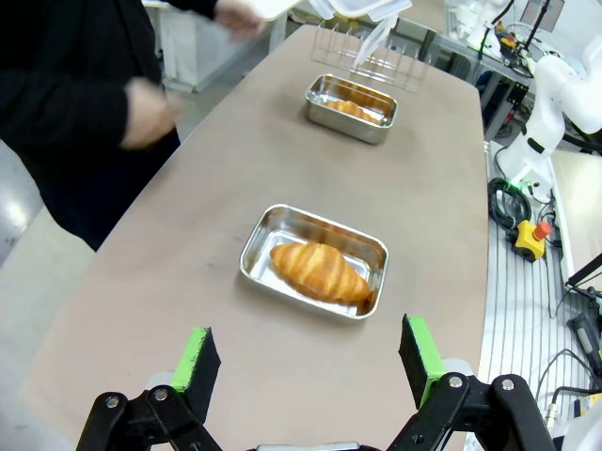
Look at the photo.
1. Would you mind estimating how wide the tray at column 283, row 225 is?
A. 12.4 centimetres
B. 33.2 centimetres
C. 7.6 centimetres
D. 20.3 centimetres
A
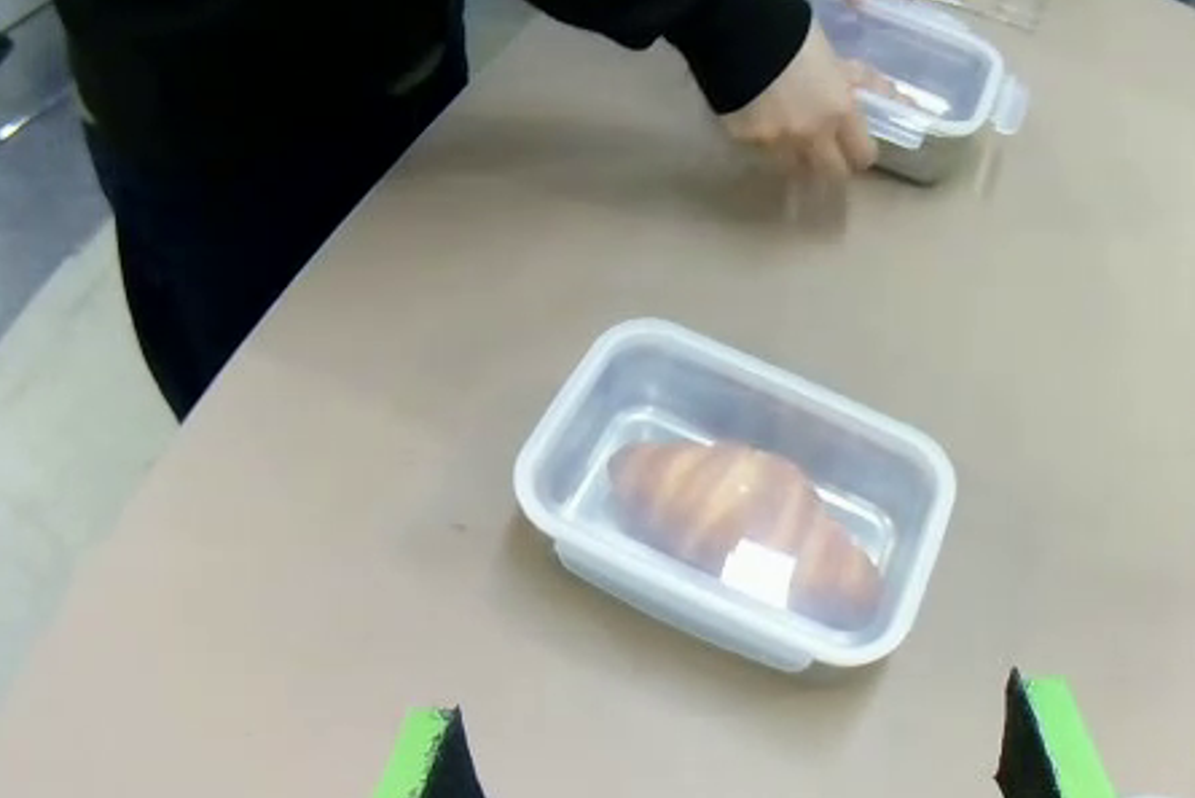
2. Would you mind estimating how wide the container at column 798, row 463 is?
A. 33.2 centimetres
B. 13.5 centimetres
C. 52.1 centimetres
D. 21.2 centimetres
B
